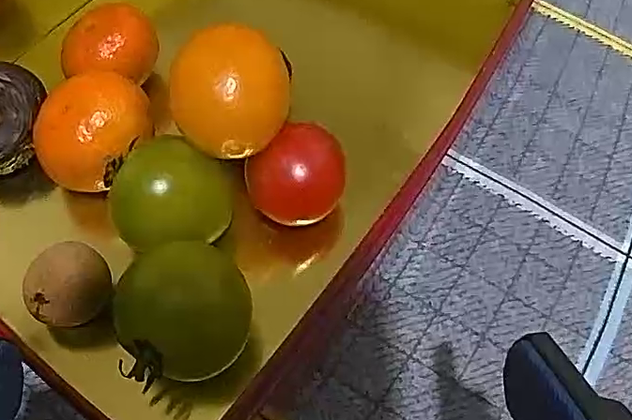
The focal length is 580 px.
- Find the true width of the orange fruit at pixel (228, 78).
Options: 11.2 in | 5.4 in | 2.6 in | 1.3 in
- 1.3 in
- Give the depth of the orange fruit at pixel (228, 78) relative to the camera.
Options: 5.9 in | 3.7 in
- 5.9 in
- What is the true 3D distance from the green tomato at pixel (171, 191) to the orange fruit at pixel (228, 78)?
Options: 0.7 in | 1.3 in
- 1.3 in
